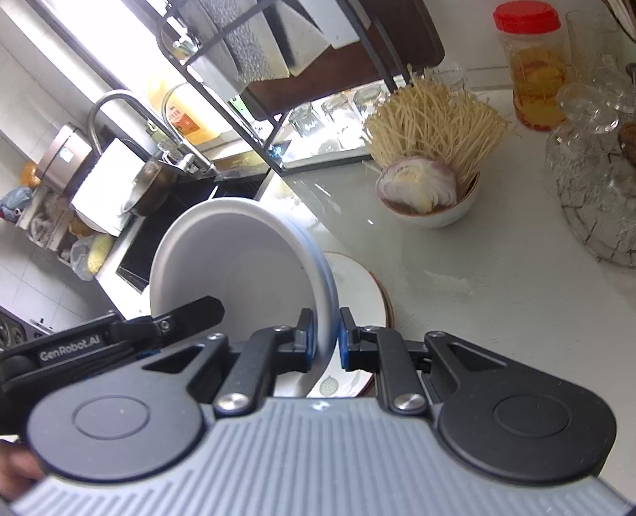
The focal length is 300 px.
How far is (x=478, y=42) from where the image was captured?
31.8cm

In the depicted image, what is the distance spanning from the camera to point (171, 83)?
26.67 inches

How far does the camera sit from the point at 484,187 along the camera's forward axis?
32.5 centimetres

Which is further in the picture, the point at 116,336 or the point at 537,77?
the point at 537,77

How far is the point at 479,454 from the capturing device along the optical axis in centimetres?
3.8

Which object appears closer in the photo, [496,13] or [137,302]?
[496,13]

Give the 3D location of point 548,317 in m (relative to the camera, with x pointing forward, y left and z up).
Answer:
(0.219, -0.218, -0.060)

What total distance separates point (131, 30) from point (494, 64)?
1.093 m

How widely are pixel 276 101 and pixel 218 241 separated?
1.466 feet

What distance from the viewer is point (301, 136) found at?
542mm

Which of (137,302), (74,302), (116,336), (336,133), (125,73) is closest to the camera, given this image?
(116,336)

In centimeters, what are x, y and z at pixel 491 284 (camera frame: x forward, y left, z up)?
(27.1, -17.7, -2.9)

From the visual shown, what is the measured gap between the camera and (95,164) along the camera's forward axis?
3.019ft

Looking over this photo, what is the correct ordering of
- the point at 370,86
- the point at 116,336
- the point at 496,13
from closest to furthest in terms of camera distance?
the point at 116,336 < the point at 496,13 < the point at 370,86

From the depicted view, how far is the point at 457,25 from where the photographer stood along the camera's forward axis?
308mm

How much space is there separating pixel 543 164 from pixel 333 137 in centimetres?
36.5

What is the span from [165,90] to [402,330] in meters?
0.861

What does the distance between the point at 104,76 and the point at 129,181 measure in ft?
1.710

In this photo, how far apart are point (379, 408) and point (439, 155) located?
0.934ft

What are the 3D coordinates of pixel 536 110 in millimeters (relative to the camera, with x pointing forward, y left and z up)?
(294, -302, 199)

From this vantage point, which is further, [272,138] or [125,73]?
[125,73]

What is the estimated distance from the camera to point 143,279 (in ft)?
2.608

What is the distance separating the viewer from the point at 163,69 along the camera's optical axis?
0.663 metres
